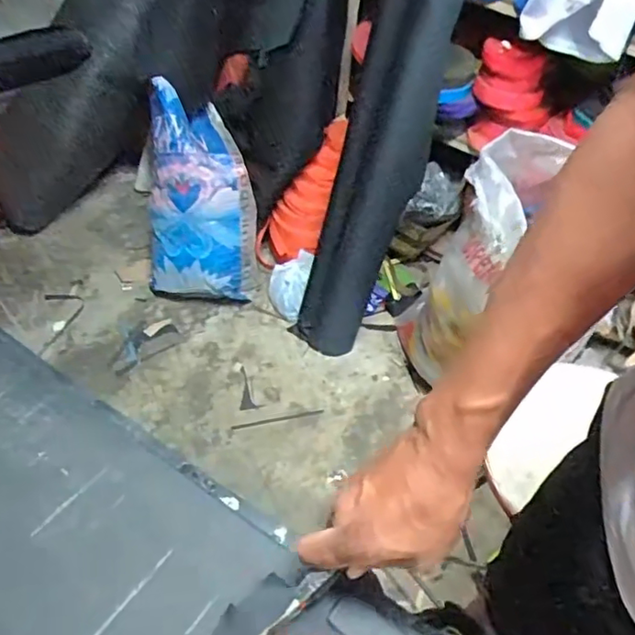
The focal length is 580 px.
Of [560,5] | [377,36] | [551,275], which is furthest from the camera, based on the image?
[377,36]

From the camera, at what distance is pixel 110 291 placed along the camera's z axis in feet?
5.484

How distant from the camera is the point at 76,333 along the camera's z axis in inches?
61.76

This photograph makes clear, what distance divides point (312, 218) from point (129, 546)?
51.61 inches

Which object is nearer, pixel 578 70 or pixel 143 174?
pixel 578 70

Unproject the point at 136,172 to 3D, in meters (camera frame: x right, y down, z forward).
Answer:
(-0.595, -0.474, 1.903)

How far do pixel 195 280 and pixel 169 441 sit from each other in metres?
0.440

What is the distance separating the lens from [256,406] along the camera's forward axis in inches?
58.49

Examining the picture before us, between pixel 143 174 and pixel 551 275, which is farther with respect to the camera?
pixel 143 174

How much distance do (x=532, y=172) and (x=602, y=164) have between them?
97.3 cm

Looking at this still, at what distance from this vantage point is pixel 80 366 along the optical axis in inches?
61.07

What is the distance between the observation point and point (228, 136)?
1572 mm

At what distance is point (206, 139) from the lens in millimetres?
1489

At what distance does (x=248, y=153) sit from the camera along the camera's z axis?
173.0 centimetres

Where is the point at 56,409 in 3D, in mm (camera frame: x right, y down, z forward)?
(-242, 86, 538)

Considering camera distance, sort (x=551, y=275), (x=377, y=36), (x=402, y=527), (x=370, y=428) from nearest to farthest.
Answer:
(x=551, y=275) → (x=402, y=527) → (x=377, y=36) → (x=370, y=428)

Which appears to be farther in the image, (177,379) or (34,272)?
(34,272)

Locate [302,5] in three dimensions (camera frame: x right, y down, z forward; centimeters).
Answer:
(-4.1, -85.1, 158.0)

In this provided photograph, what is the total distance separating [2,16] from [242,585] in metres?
2.126

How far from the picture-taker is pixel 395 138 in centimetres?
146.8

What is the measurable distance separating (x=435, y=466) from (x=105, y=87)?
1645 mm

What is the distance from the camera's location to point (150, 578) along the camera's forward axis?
0.437 metres

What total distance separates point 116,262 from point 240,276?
1.359ft
